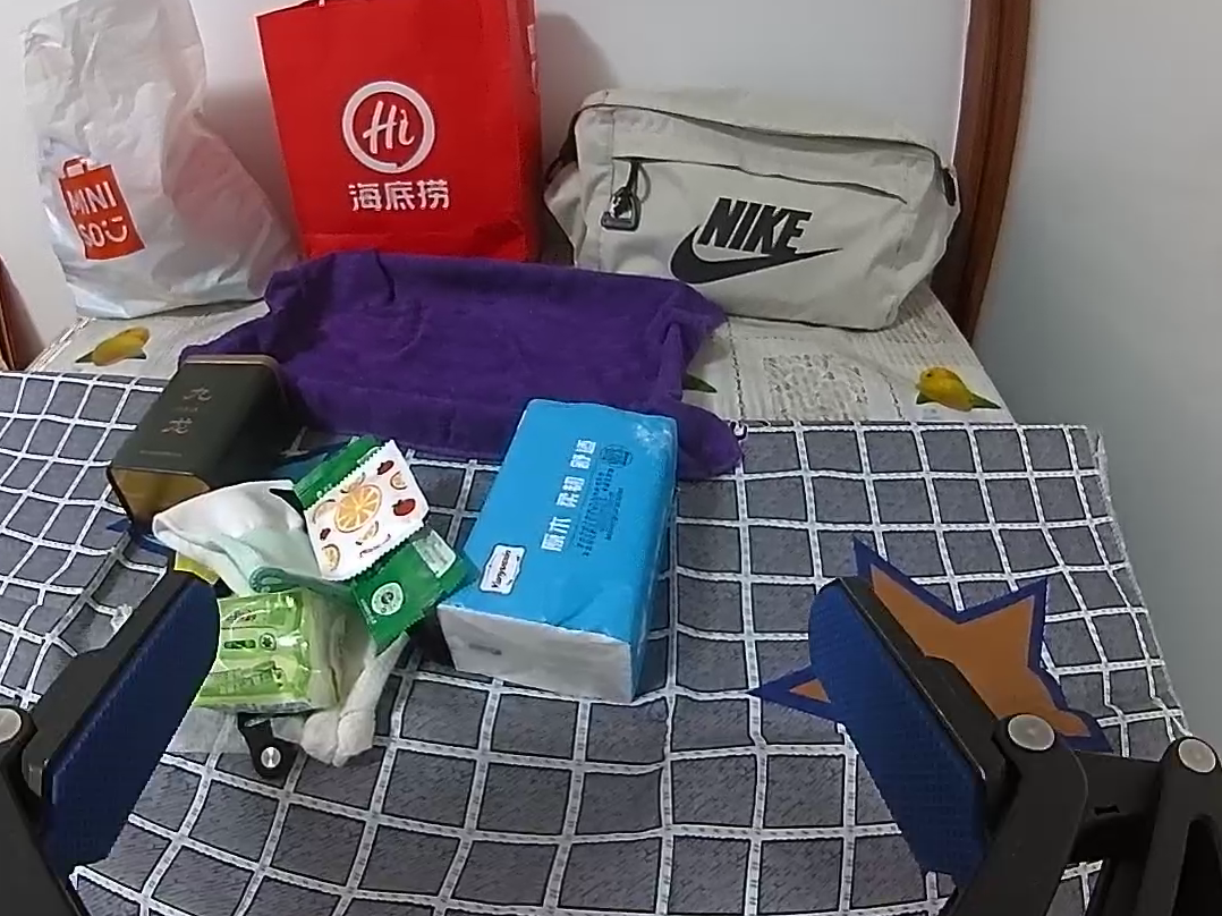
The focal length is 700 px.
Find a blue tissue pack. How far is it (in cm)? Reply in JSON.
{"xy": [569, 549], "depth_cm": 31.1}
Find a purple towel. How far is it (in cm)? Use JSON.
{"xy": [489, 342], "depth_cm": 56.0}
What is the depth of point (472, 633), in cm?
29.9
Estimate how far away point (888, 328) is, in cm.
56.2
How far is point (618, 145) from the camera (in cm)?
57.7
